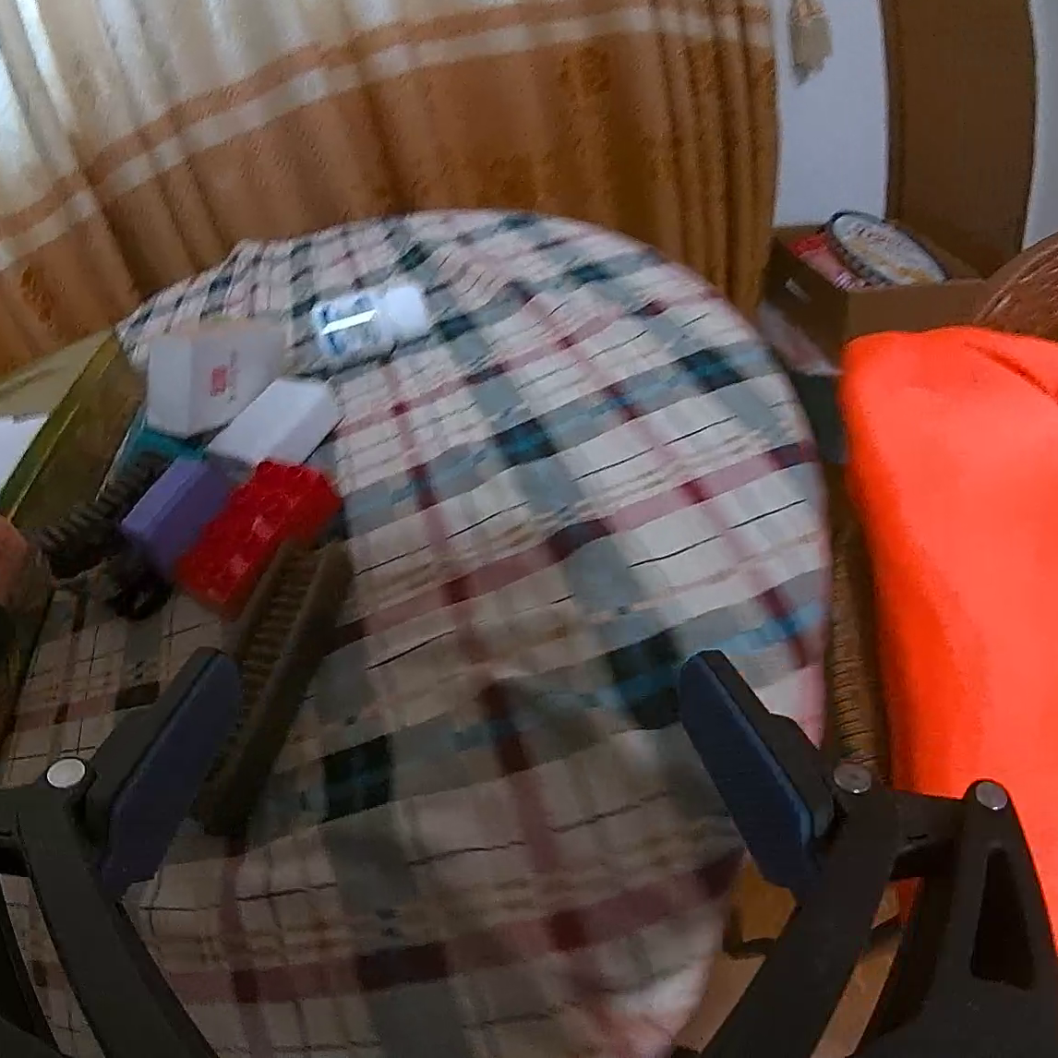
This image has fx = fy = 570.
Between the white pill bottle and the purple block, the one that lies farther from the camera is the white pill bottle.
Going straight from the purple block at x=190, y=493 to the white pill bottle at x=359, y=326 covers 123 millimetres.
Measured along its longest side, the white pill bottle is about 57 millimetres.
